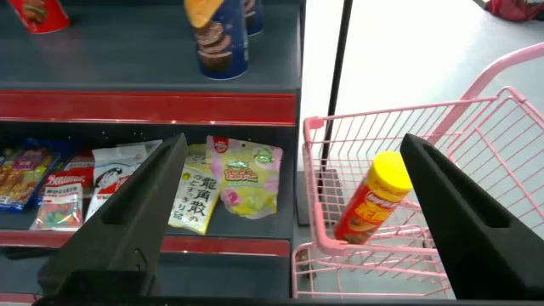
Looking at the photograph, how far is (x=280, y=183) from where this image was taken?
740mm

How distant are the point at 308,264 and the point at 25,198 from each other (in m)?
0.880

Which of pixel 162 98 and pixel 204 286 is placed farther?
pixel 204 286

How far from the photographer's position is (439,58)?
227.3cm

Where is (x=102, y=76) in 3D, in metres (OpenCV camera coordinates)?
(-0.223, -0.106, 0.375)

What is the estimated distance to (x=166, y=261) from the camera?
39.82 inches

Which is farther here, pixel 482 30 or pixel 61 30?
pixel 482 30

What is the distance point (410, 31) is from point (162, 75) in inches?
110.49

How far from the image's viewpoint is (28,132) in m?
0.850

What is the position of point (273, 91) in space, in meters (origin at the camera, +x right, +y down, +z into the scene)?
(0.004, -0.077, 0.339)

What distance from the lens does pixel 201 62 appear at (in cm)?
34.8

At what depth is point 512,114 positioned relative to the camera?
174.8 cm

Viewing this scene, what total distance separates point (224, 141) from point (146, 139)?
36.0 cm

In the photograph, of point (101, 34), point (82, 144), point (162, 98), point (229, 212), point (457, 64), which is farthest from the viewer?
point (457, 64)

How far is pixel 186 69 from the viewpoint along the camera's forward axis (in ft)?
1.235

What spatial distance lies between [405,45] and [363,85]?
744 mm

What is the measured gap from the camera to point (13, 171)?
2.523 feet

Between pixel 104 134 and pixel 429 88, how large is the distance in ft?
6.734

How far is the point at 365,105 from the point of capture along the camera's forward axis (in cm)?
187.5

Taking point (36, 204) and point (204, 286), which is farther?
point (204, 286)

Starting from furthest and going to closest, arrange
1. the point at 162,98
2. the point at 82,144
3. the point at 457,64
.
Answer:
the point at 457,64 → the point at 82,144 → the point at 162,98

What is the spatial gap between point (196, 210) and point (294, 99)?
450 mm

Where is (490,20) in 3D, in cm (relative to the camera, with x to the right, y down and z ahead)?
(210.7, -128.6, 267.2)
